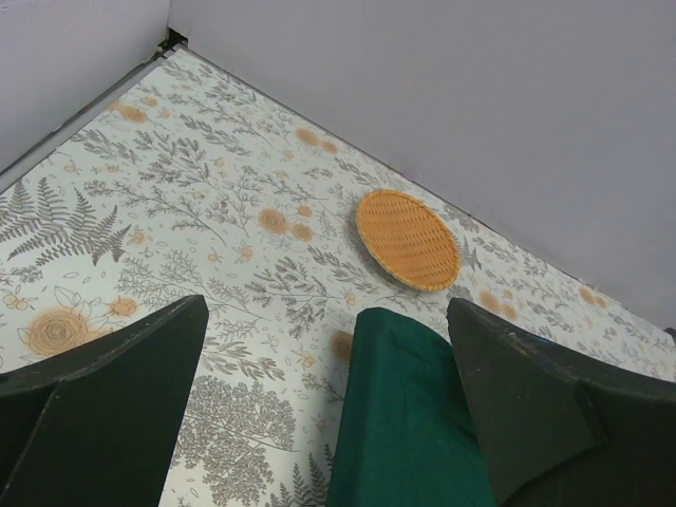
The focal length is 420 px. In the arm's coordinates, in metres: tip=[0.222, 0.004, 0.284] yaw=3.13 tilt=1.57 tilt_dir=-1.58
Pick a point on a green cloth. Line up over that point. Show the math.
Green cloth: at (407, 451)
Going straight down, the gripper lands at: (172, 465)
Gap right in the picture ≈ 0.186 m
Gap up in the picture ≈ 0.021 m
Picture right, in the arm's axes = (cos(yaw), sin(yaw)) = (cos(3.13), sin(3.13)) = (-1.000, 0.012)
Picture up, in the arm's axes = (-sin(yaw), cos(yaw)) = (-0.012, -1.000)
Move = gap right * picture right + gap up * picture up = 0.186 * (-1.000, 0.012) + 0.021 * (-0.012, -1.000) = (-0.186, -0.019) m
Goal = tip + move = (0.222, 0.004) + (-0.186, -0.019) = (0.036, -0.015) m
Distance to move = sqrt((-0.186)^2 + (-0.019)^2) = 0.187 m
Lined up already (within 0.02 m)? 0.187 >= 0.02, so no
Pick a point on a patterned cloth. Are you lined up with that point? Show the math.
Patterned cloth: at (198, 187)
Going straight down, the gripper lands at: (172, 465)
Gap right in the picture ≈ -0.047 m, ignoring height (the point only appears right of the landing spot because of the viewpoint)
Gap up in the picture ≈ 0.303 m
Picture right, in the arm's axes = (cos(yaw), sin(yaw)) = (cos(3.13), sin(3.13)) = (-1.000, 0.012)
Picture up, in the arm's axes = (-sin(yaw), cos(yaw)) = (-0.012, -1.000)
Move = gap right * picture right + gap up * picture up = -0.047 * (-1.000, 0.012) + 0.303 * (-0.012, -1.000) = (0.043, -0.304) m
Goal = tip + move = (0.222, 0.004) + (0.043, -0.304) = (0.265, -0.300) m
Distance to move = sqrt(0.043^2 + (-0.304)^2) = 0.307 m
Lined up (within 0.02 m)? 0.307 >= 0.02, so no
